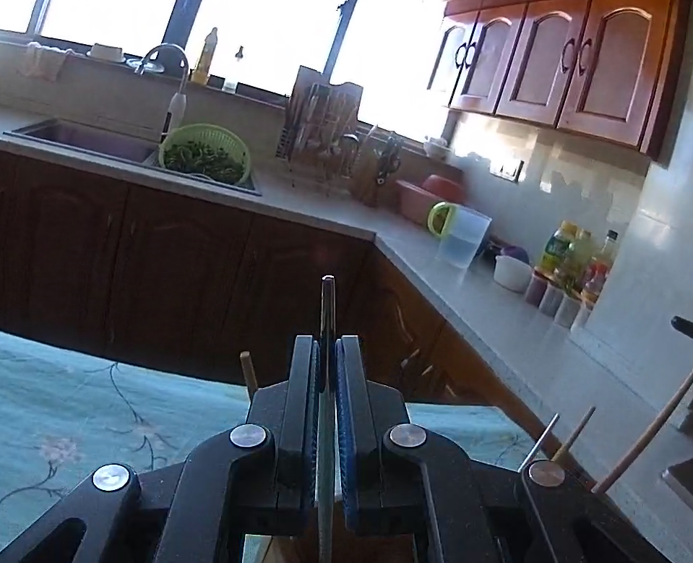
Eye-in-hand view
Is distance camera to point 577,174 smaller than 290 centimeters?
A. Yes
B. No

A.

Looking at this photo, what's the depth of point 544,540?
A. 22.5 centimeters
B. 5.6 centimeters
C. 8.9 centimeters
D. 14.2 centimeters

B.

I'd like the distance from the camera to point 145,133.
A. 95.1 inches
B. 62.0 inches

B.

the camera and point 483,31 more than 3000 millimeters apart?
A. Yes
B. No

B.

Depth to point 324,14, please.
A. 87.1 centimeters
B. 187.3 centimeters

B.

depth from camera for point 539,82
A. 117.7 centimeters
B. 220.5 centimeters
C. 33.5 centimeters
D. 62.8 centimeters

A.

